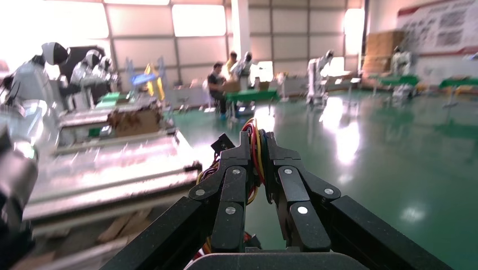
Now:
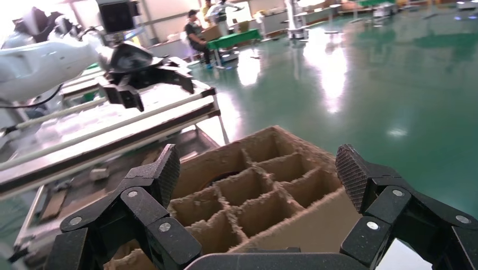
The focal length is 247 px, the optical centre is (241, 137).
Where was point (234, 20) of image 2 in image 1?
[256, 78]
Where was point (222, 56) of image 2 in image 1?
[238, 109]
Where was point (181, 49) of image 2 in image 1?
[201, 95]
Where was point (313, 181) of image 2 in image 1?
out of view
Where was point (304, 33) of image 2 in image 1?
[322, 100]
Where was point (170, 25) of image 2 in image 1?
[195, 72]
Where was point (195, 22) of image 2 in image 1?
[219, 73]
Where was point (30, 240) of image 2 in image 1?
out of view
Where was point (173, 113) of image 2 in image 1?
[148, 186]
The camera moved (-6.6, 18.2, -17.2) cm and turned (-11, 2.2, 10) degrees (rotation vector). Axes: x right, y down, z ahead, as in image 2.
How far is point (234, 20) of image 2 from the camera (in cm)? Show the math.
Match in image 1: (256, 78)
Lens distortion: small
Without the rotation = (256, 78) rotated by (11, -2.2, -10) degrees = (232, 24)
Disparity in y = 24 − 20 = 4 px, too small to triangulate
Estimated depth ≈ 621.4 cm
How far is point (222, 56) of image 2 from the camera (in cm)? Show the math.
Match in image 1: (238, 109)
Lens distortion: small
Without the rotation = (238, 109) rotated by (11, -2.2, -10) degrees = (219, 61)
Disparity in y = 61 − 56 = 5 px, too small to triangulate
Estimated depth ≈ 650.8 cm
